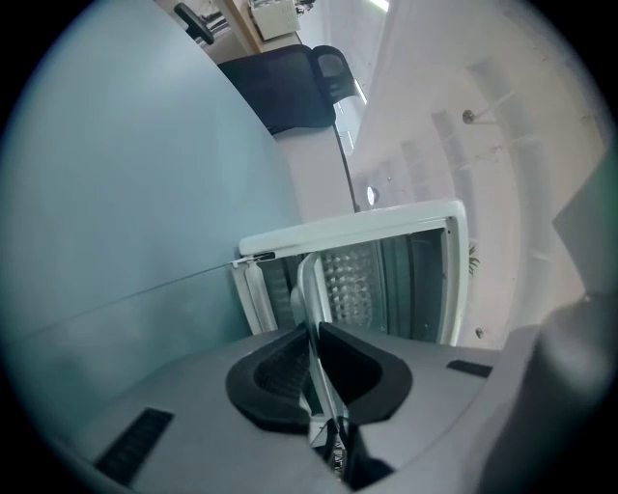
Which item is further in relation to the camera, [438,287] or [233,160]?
[233,160]

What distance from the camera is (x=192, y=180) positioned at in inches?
4.53

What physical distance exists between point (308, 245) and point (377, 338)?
0.315 feet

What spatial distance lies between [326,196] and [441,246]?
1.665 ft

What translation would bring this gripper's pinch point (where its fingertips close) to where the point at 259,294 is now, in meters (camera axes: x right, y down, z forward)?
(-0.065, -0.004, 0.043)

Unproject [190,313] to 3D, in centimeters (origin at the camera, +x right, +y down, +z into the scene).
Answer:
(-9.9, 5.2, 9.5)

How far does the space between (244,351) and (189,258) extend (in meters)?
0.094

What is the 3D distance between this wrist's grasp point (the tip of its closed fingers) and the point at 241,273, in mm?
94

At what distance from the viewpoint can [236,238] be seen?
176mm

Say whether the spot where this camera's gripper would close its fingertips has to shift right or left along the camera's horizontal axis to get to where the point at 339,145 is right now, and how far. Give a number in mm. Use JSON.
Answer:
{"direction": "right", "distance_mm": 113}

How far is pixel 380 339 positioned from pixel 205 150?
24.3 cm

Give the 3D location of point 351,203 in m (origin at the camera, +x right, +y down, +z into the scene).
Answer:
(0.165, -0.194, 0.575)

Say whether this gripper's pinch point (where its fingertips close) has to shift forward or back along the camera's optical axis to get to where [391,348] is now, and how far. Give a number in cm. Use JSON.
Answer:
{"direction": "back", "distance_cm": 5.1}

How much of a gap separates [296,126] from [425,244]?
0.656 m

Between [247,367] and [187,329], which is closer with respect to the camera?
[247,367]

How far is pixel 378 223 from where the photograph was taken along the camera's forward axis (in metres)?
0.125

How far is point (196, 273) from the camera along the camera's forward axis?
4.33 inches

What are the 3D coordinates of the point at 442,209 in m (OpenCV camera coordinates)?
(0.130, -0.040, 0.112)

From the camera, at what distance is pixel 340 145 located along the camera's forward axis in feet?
1.764

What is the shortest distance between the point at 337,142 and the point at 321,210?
31.1cm

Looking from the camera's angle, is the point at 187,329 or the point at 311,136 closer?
the point at 187,329

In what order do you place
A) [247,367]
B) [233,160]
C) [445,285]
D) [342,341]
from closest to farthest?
1. [247,367]
2. [342,341]
3. [445,285]
4. [233,160]

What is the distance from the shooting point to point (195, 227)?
0.116 m

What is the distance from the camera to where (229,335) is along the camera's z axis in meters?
0.132

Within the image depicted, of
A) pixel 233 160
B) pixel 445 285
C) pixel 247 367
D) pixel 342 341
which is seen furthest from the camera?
pixel 233 160

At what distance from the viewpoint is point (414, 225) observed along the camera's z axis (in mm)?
123

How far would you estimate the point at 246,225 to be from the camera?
8.07 inches
